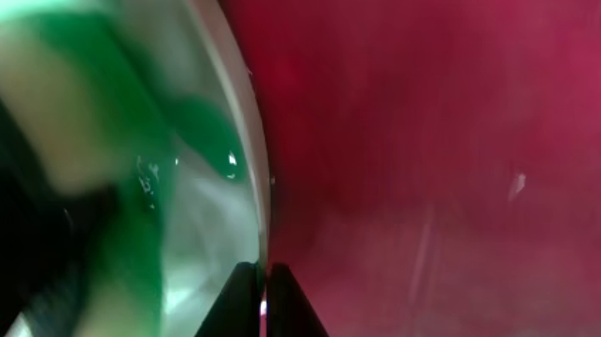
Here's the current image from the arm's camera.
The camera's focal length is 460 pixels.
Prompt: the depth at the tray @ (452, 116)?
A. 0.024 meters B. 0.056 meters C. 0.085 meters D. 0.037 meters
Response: C

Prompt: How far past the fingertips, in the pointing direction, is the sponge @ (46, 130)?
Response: 0.017 meters.

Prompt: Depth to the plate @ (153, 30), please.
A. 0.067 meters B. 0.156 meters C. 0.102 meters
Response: C

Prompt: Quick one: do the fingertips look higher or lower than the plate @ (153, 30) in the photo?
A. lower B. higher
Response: A

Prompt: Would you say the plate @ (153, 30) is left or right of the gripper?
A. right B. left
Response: B

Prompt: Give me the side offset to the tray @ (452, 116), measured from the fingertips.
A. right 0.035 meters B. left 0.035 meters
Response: A

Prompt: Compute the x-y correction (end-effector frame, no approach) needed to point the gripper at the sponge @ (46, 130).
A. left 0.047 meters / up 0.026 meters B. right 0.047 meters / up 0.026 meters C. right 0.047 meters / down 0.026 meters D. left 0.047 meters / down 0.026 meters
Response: A

